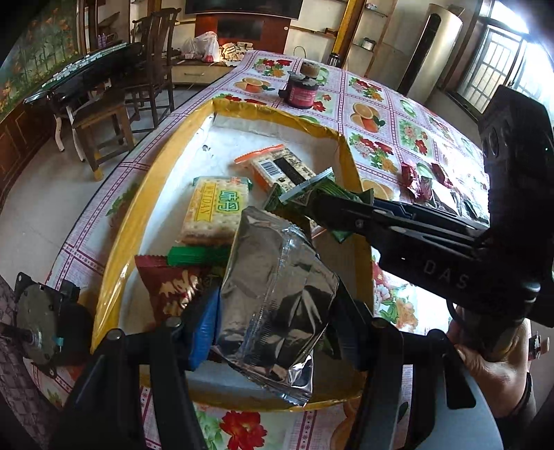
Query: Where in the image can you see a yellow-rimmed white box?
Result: (x=138, y=208)
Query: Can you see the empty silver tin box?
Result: no
